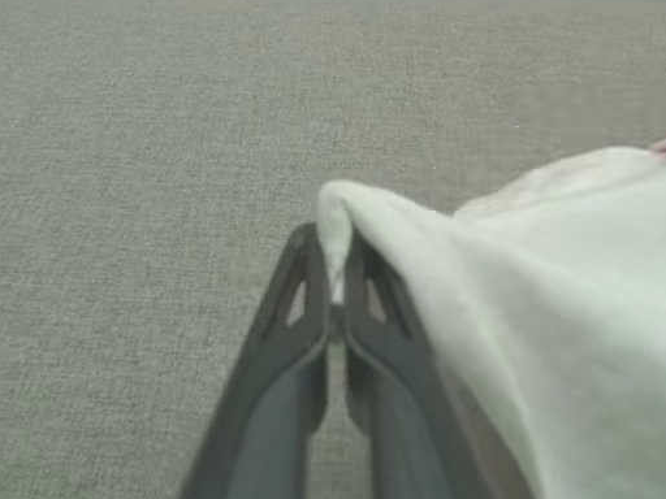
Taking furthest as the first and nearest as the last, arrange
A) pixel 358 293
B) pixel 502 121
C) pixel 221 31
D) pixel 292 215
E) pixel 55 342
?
pixel 221 31
pixel 502 121
pixel 292 215
pixel 55 342
pixel 358 293

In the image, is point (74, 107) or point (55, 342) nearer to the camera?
point (55, 342)

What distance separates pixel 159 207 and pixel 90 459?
9.6 cm

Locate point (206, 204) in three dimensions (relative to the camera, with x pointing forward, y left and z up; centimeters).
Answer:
(23.6, 4.7, 1.7)

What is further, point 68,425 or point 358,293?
point 68,425

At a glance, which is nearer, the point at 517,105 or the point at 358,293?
the point at 358,293

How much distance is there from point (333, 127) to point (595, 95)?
124mm

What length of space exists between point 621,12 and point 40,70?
1.078 feet

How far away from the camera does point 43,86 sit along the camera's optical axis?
0.29 meters

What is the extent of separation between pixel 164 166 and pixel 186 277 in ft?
0.20

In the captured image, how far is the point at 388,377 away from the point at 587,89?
0.860 ft

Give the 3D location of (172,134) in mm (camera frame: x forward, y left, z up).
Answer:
(265, 68, 50)

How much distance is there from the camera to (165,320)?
20.1 cm

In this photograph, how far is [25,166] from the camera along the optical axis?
25.2 centimetres

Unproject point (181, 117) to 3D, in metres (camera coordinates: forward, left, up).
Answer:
(0.275, 0.067, 0.059)

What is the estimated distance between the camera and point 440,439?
0.224ft

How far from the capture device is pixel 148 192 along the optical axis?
0.790ft

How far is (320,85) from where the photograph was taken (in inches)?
11.57

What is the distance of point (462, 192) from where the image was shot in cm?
24.1

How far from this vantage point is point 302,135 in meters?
0.27

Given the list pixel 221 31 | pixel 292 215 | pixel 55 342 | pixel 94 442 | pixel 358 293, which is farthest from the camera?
pixel 221 31

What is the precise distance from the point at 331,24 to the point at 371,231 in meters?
0.28

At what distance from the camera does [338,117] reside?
0.28 metres
